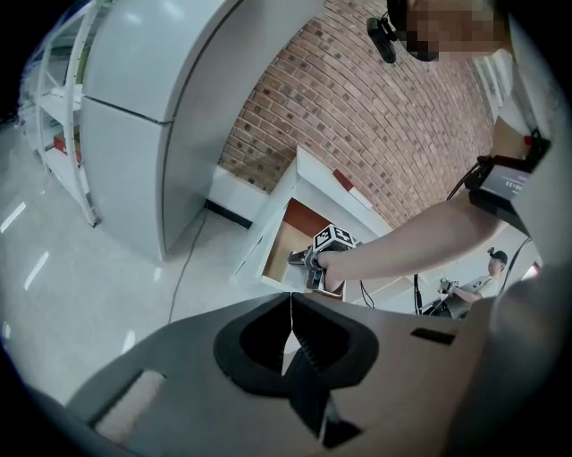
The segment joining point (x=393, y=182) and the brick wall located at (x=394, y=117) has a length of 48.1 centimetres.
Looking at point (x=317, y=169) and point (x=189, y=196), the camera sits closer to point (x=317, y=169).
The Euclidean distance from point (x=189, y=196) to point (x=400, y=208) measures 159.1 centimetres.
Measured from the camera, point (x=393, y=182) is 88.6 centimetres away.
